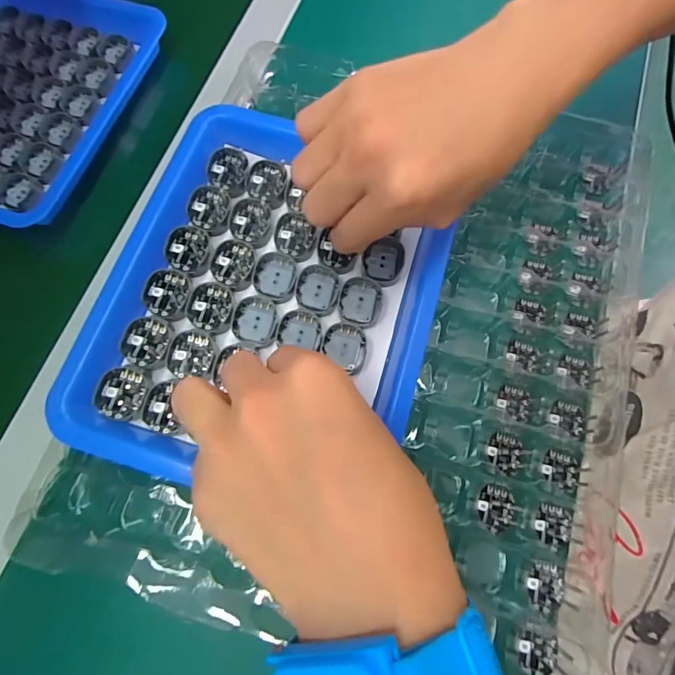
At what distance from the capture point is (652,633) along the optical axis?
0.207 meters

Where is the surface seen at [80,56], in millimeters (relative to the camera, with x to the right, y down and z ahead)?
(-212, -232, 325)

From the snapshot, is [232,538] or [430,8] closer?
[232,538]

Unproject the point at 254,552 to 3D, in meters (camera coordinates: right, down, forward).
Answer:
(-0.025, 0.065, 0.119)

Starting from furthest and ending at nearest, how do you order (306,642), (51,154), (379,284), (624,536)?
(51,154) > (624,536) > (379,284) > (306,642)

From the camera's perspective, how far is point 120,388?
20.8cm

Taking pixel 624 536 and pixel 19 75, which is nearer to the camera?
pixel 624 536

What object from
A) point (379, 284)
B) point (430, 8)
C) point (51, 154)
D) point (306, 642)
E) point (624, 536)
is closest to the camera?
point (306, 642)

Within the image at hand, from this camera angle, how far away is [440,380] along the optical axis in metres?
0.235

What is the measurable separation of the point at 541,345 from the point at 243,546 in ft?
0.704

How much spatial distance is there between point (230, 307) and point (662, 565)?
29.3 centimetres

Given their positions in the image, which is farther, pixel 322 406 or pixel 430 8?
pixel 430 8

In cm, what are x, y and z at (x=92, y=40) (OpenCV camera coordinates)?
(-20.5, -24.9, 33.0)

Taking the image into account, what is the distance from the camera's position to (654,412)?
0.274 metres

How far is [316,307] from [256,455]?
0.118 meters

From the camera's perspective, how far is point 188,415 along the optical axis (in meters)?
0.143

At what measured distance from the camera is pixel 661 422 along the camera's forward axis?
0.268 meters

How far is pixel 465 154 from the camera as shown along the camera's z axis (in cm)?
16.0

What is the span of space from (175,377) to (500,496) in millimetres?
194

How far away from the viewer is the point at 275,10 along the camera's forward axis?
0.349 m

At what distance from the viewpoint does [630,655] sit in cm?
20.5

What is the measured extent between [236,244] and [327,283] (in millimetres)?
58

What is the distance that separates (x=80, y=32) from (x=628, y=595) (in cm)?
57.3
